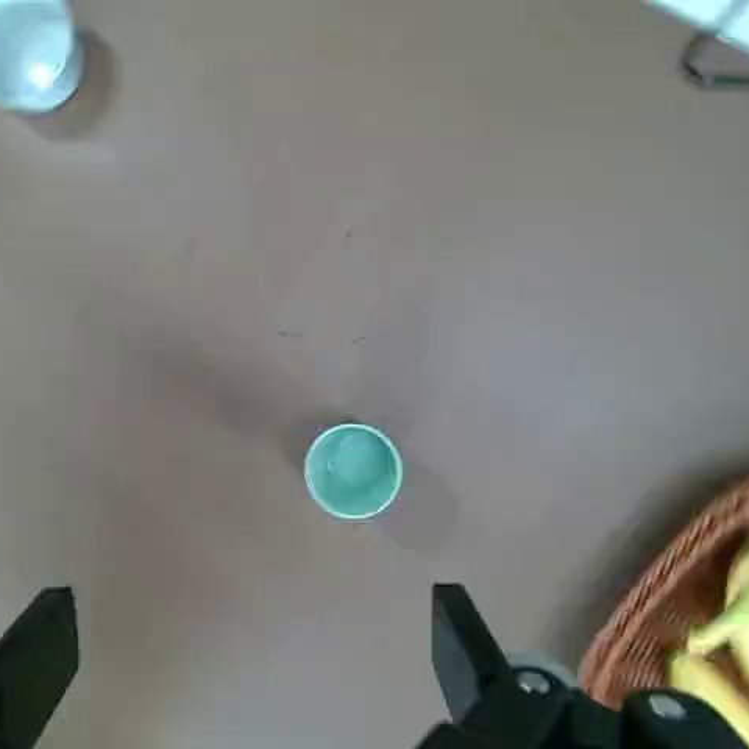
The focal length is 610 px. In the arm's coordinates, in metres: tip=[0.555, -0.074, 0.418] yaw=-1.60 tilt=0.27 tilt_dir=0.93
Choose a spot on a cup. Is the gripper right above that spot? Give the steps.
Cup: at (350, 470)
Going straight down, the gripper lands at: (381, 452)
Gap right in the picture ≈ -0.029 m
Gap up in the picture ≈ -0.019 m
Picture right, in the arm's axes = (cos(yaw), sin(yaw)) = (cos(-1.60), sin(-1.60)) = (-0.029, -1.000)
Picture up, in the arm's axes = (-sin(yaw), cos(yaw)) = (1.000, -0.029)
Move = gap right × picture right + gap up × picture up = -0.029 × (-0.029, -1.000) + (-0.019) × (1.000, -0.029) = (-0.018, 0.030) m
New position = tip + move = (0.555, -0.074) + (-0.018, 0.030) = (0.537, -0.044) m
Length of the move = √((-0.018)² + 0.030²) = 0.035 m
Lined up (within 0.02 m)? 0.035 ≥ 0.02, so no
